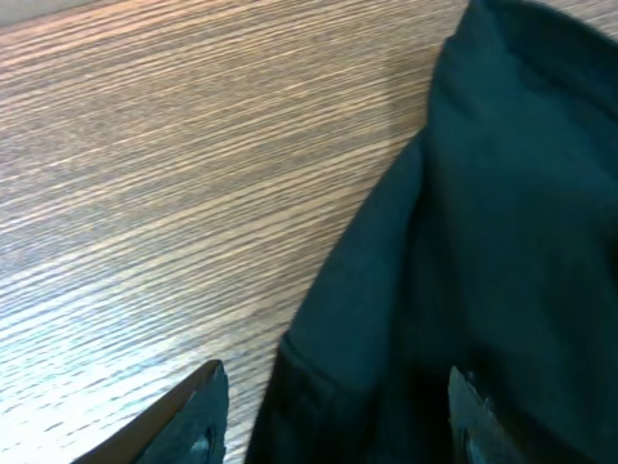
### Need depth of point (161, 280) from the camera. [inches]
From where the picture was taken, point (161, 280) is about 5.6 inches away.

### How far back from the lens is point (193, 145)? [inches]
Relative to the camera, point (193, 145) sits at a depth of 6.2 inches.

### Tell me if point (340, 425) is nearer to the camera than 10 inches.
yes

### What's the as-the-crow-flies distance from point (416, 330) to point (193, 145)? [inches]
The distance from point (416, 330) to point (193, 145) is 4.0 inches.

